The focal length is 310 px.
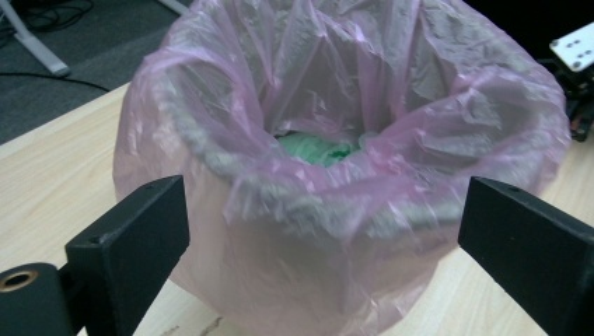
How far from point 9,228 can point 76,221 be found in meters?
0.062

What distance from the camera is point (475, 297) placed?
0.299 metres

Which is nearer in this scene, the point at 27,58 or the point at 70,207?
the point at 70,207

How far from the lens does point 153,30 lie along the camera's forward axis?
168.7 centimetres

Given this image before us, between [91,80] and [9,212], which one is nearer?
[9,212]

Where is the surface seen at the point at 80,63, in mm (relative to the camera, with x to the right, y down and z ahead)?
(-1063, -514, 1479)

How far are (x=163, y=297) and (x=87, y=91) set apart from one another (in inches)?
56.89

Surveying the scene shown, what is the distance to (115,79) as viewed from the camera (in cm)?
142.9

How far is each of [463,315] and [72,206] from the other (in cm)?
41.6

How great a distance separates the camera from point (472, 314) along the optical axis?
0.290 meters

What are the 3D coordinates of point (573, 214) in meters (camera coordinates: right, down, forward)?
(0.333, 0.056, 0.364)

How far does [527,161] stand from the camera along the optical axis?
159mm

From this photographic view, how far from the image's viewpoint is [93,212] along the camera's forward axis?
32.5cm

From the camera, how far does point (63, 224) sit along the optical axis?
314 mm

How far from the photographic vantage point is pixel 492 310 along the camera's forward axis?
29.3 centimetres

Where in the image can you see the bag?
[336,182]

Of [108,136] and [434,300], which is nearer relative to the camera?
[434,300]

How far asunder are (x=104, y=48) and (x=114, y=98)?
144.9 centimetres
